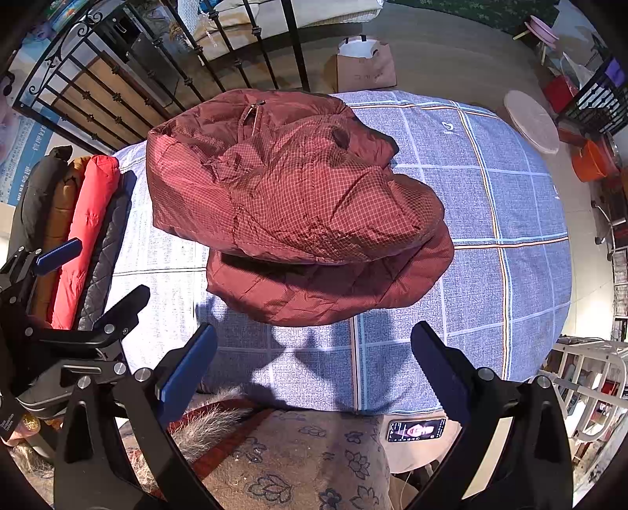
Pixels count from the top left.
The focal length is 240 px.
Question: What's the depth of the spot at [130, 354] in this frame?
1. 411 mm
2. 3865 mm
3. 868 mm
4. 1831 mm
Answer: 1. 411 mm

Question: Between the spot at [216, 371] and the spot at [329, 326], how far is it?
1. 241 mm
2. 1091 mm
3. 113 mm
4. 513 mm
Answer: 1. 241 mm

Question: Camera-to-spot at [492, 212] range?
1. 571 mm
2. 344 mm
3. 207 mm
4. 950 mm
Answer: 2. 344 mm

